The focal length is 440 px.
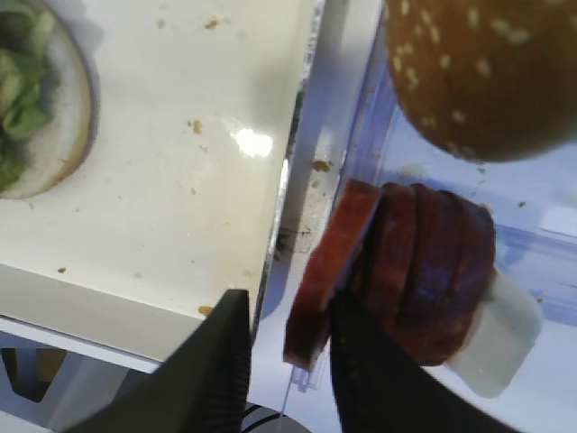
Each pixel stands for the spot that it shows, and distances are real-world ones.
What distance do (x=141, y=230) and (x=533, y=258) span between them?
17.0 centimetres

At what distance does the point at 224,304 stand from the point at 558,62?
82mm

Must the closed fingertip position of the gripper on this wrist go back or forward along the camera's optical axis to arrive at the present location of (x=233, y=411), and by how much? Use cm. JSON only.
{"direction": "back", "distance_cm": 2.2}

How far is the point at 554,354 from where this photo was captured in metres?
0.194

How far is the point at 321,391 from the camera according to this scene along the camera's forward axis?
0.743 feet

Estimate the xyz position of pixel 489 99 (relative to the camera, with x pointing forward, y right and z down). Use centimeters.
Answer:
(7.2, 3.2, -1.7)

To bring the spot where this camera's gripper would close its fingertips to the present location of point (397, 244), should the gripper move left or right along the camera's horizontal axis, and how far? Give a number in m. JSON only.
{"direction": "right", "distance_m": 0.031}

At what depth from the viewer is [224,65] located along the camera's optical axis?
169mm

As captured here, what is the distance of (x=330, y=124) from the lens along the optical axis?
0.173m

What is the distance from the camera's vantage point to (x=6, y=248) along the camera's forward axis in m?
0.224

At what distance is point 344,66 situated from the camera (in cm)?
16.4

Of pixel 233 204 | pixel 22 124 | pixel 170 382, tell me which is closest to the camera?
pixel 170 382

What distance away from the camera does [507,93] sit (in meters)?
0.069

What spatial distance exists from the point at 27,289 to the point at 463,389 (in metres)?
0.217

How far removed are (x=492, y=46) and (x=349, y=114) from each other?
104 millimetres

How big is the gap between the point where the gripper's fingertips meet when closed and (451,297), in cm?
4.8

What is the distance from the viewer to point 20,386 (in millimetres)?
467

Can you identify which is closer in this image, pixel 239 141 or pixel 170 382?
pixel 170 382

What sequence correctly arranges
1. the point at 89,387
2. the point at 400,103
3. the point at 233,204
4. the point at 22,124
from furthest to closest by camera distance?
the point at 89,387 > the point at 233,204 > the point at 22,124 > the point at 400,103

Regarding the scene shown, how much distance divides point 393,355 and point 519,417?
171mm

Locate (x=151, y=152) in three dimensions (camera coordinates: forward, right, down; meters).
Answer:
(0.189, -0.060, -0.022)

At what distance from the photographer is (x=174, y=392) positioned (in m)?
0.072

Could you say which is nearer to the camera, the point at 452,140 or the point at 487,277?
the point at 452,140

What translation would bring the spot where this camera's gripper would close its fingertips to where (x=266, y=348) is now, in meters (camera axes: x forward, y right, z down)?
(0.103, -0.012, 0.040)

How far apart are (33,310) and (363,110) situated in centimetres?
17.9

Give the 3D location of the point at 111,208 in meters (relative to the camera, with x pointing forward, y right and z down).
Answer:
(0.203, -0.082, 0.003)
